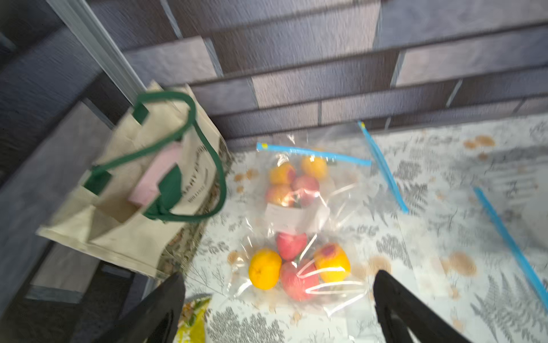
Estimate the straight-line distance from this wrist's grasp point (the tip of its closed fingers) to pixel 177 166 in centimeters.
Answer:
26.1

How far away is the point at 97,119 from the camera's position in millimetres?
381

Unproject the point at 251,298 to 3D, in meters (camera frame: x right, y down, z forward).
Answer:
(-0.049, 0.234, 0.375)

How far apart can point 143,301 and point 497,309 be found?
0.506m

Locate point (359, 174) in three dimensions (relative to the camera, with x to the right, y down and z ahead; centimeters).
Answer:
(21.3, 0.9, 49.3)

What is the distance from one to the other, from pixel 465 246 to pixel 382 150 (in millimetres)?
255

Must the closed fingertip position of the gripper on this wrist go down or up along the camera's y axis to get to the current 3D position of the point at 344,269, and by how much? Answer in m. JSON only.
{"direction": "down", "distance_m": 0.112}

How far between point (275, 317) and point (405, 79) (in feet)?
1.909

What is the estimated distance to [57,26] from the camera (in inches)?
13.03

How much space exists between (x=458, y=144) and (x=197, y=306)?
70.7 cm

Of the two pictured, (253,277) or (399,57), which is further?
(399,57)

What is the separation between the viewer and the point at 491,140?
0.492m

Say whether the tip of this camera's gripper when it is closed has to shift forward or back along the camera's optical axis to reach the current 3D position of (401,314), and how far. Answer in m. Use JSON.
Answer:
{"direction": "back", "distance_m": 0.021}

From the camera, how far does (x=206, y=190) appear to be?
1.354 feet

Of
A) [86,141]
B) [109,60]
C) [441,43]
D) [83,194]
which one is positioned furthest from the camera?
[441,43]

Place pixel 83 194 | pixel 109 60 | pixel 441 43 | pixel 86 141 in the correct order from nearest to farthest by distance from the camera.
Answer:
pixel 83 194, pixel 86 141, pixel 109 60, pixel 441 43

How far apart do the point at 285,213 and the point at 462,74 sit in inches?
21.53

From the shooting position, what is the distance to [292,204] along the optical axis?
0.414 meters

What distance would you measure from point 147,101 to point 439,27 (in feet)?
2.013

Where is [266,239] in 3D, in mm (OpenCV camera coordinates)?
(-23, 147, 435)

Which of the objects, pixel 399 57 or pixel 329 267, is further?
pixel 399 57

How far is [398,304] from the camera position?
0.250ft

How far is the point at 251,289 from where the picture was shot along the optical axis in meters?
0.384

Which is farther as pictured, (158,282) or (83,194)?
(158,282)

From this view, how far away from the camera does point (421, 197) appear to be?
1.434ft

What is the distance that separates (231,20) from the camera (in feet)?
1.233

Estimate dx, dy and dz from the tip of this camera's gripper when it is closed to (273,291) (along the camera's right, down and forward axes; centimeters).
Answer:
(-0.6, 17.2, 28.0)
